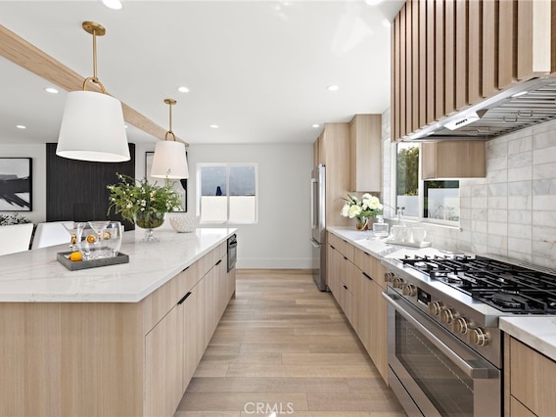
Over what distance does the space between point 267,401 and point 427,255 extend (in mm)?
1383

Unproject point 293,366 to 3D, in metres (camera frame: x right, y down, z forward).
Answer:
(0.12, 1.22, 2.45)

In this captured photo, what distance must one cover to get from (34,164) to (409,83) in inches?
279

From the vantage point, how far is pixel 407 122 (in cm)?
204

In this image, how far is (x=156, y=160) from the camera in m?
3.22

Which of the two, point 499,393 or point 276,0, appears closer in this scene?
point 499,393

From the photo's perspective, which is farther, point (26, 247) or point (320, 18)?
point (26, 247)

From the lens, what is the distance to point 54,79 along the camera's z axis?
110 inches

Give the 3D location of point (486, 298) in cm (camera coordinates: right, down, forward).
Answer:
(75, 32, 114)

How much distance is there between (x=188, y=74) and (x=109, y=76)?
2.51 ft

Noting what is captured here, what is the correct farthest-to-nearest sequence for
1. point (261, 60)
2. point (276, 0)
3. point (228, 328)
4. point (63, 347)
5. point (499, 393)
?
point (228, 328)
point (261, 60)
point (276, 0)
point (63, 347)
point (499, 393)

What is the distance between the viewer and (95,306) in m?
1.24

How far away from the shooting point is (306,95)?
3517mm

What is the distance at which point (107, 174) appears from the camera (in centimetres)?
628

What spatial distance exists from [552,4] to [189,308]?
2.17 metres

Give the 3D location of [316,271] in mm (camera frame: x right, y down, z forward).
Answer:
(597, 976, 4908)

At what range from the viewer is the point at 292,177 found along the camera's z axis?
20.7 ft

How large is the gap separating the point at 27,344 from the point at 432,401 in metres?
1.70

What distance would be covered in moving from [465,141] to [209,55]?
6.62ft

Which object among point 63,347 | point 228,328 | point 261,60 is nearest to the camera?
point 63,347

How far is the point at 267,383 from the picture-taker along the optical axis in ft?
7.30

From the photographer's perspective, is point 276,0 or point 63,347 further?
point 276,0

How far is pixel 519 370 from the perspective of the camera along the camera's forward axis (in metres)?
0.93
